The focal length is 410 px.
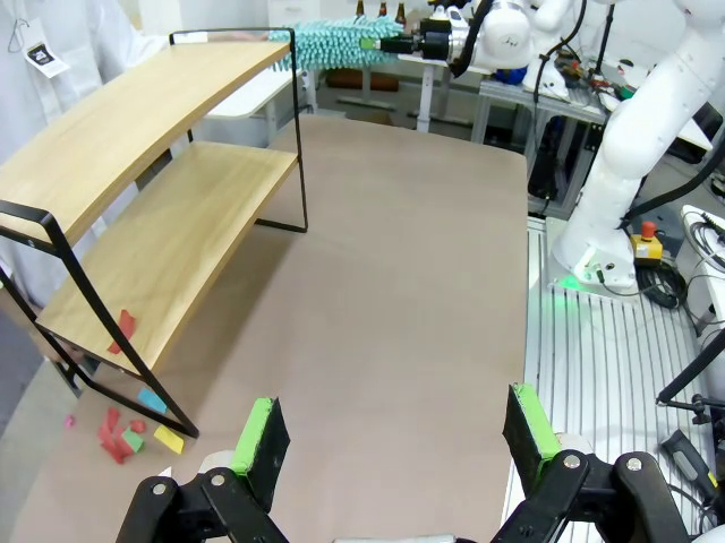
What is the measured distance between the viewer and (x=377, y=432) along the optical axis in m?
0.49

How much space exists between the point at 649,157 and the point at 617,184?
0.13 meters

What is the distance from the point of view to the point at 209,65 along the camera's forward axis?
1.378 feet

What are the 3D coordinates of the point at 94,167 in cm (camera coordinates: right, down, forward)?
(-22.2, -9.0, 27.6)

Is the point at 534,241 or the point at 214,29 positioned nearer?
the point at 214,29

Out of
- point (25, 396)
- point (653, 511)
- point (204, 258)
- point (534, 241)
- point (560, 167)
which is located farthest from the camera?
point (560, 167)

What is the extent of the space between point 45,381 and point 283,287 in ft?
5.09

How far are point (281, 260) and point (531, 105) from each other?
5.179 ft

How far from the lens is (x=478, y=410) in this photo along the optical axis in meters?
0.51

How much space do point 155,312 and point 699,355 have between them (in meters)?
0.72

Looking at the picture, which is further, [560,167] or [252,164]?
[560,167]

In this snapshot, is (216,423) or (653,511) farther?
(216,423)

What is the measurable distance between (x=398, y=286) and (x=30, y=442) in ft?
5.53

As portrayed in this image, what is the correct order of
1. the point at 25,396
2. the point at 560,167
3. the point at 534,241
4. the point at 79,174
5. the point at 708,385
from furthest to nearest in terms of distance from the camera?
1. the point at 560,167
2. the point at 25,396
3. the point at 534,241
4. the point at 708,385
5. the point at 79,174

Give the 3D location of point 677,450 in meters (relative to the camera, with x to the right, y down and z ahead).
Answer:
(0.560, 0.312, 0.542)

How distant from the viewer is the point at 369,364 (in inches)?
21.99

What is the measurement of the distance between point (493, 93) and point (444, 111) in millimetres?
1456

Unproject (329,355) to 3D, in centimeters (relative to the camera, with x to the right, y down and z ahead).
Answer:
(-5.3, 10.9, 56.6)

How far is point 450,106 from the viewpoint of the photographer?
3217mm

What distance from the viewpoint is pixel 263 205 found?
0.54 meters

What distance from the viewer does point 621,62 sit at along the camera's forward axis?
7.009ft

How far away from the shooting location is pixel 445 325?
606 millimetres

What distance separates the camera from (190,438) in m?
0.47
